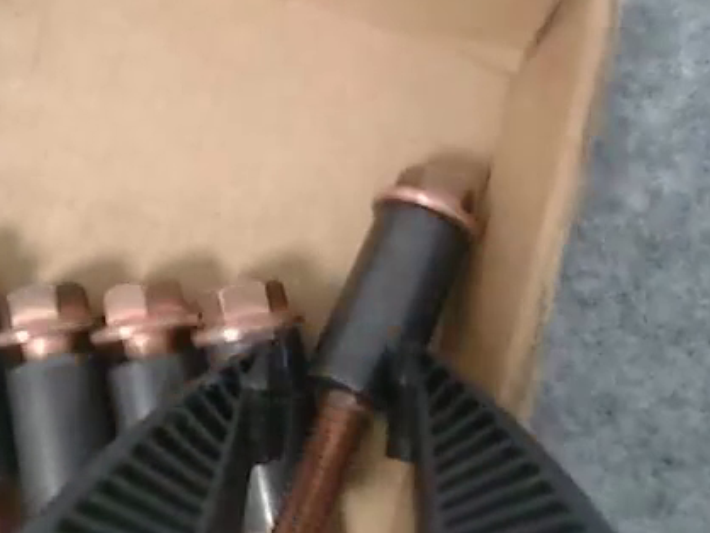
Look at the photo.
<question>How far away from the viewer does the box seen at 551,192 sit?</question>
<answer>Around 5.1 in</answer>
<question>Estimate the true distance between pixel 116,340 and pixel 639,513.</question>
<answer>Around 4.2 in</answer>
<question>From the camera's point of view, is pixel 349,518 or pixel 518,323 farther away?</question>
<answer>Pixel 349,518</answer>
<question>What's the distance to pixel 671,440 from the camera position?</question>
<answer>Around 6.0 in</answer>
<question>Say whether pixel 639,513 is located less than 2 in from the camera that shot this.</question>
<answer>Nope</answer>
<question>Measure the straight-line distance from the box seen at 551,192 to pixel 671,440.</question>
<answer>Around 2.4 in</answer>
